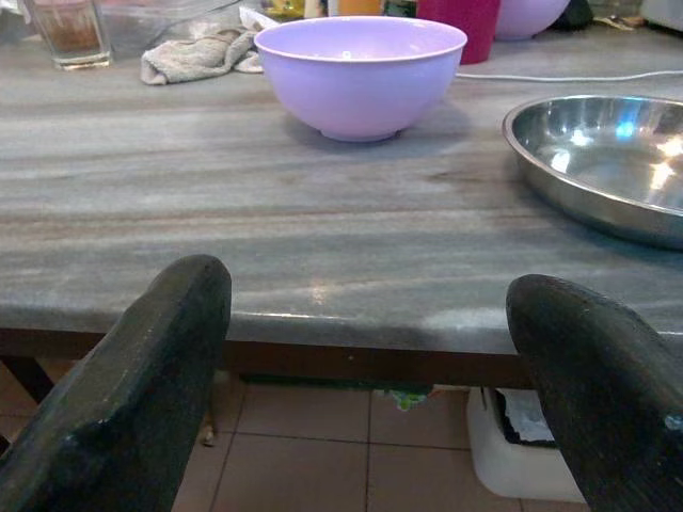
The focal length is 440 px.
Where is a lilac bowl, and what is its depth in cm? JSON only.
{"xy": [360, 73], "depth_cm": 23.7}
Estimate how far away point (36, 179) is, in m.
0.266
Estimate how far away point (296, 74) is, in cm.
24.9
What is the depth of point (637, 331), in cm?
6.7
